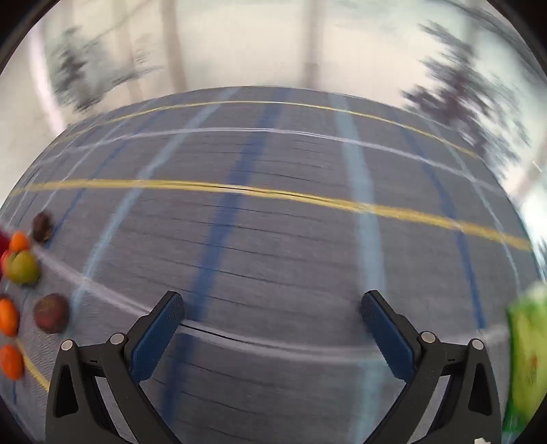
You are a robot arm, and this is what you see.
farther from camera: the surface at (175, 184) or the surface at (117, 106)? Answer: surface at (117, 106)
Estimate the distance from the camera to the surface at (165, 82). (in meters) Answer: 0.650
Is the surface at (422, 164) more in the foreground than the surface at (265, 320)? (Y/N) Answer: N
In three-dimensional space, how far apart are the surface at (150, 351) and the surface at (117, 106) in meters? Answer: 1.445
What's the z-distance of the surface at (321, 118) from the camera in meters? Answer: 0.258
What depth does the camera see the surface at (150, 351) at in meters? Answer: 0.066
